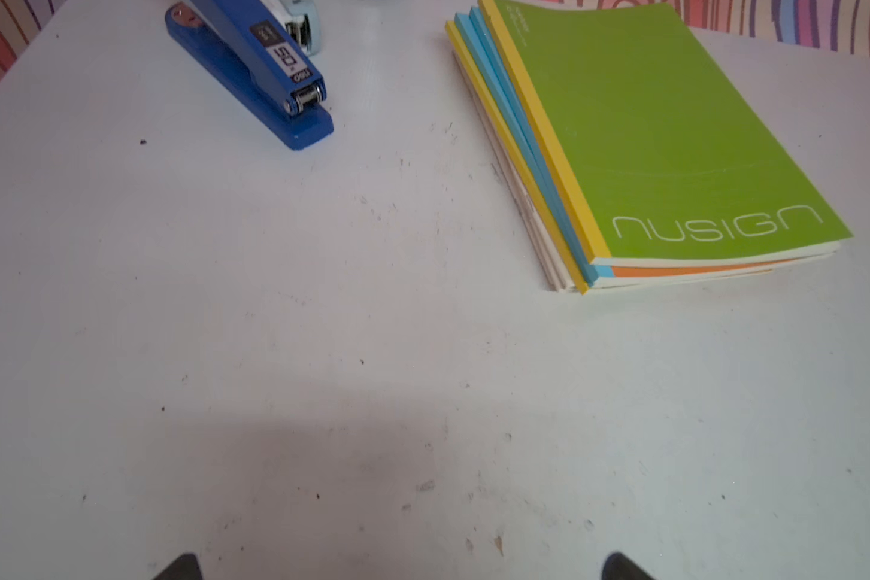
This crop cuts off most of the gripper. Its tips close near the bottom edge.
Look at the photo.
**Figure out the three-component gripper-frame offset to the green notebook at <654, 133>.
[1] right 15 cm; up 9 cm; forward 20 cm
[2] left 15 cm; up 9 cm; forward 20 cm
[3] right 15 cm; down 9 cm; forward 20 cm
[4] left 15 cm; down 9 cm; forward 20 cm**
1

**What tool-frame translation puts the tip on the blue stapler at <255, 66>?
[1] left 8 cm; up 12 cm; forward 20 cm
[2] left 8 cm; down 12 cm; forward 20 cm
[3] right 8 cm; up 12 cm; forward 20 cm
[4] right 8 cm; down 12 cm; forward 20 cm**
1

